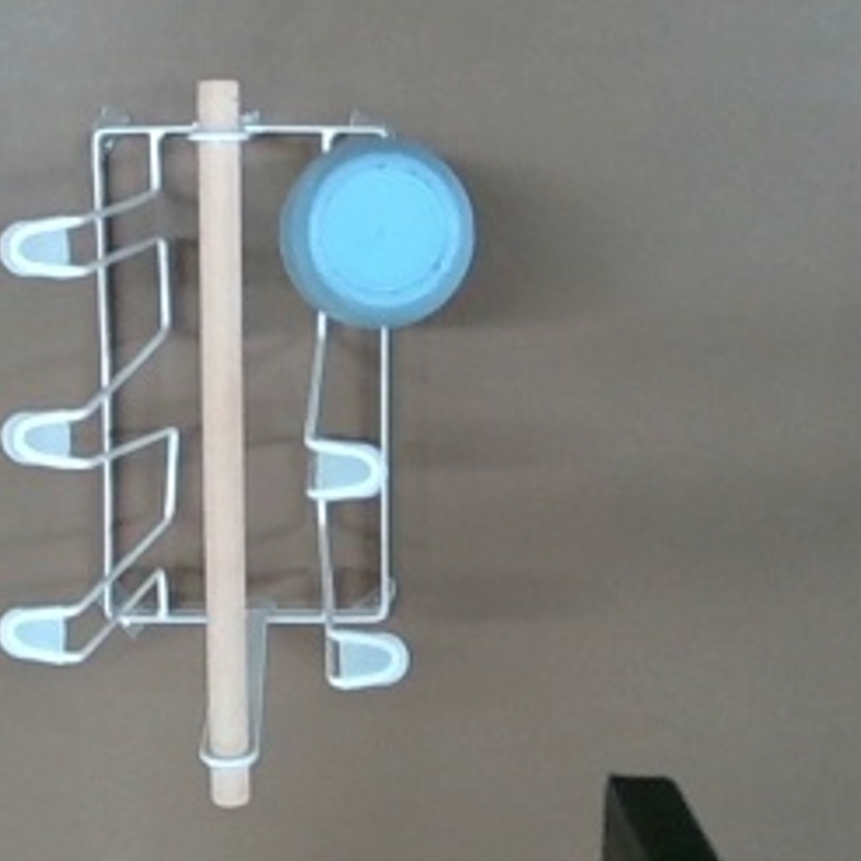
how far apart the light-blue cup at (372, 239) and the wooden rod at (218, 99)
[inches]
2.8 in
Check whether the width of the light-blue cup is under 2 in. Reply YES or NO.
NO
